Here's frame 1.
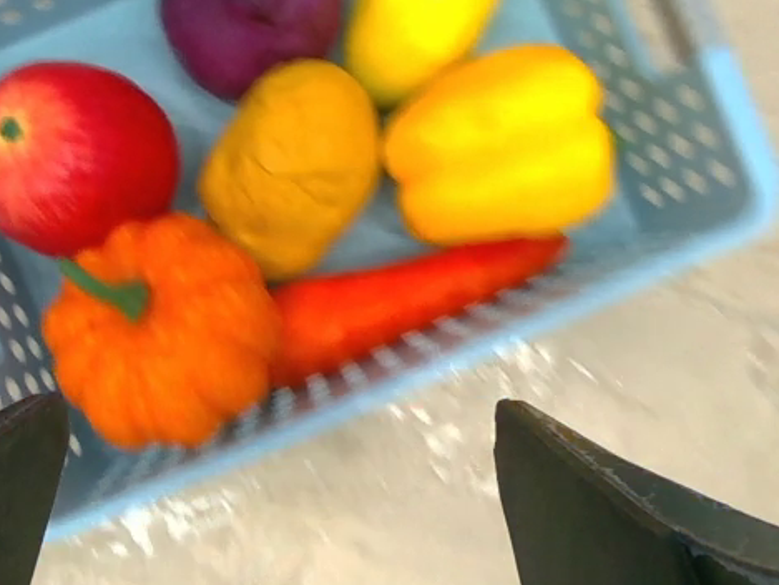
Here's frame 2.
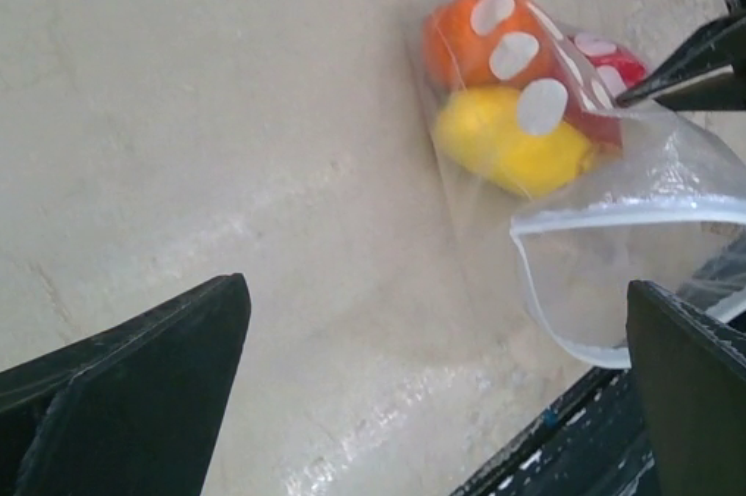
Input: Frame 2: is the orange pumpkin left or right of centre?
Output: right
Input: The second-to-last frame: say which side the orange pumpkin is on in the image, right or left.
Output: left
